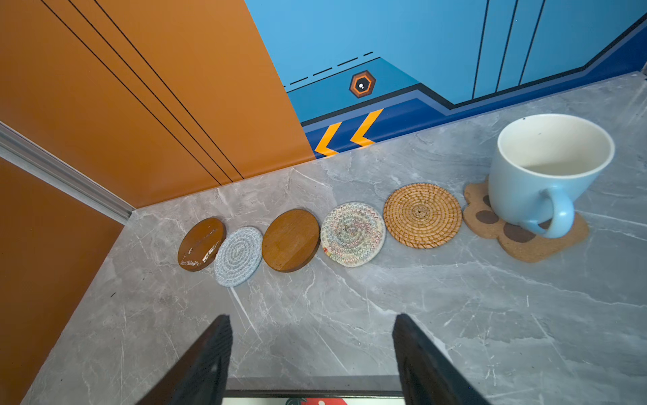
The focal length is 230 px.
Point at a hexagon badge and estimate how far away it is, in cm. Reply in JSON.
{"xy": [362, 83], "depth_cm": 40.5}
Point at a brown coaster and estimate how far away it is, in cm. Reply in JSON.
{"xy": [201, 243], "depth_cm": 46.5}
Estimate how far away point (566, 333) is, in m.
0.224
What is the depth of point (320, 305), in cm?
32.4
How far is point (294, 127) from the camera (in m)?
0.476
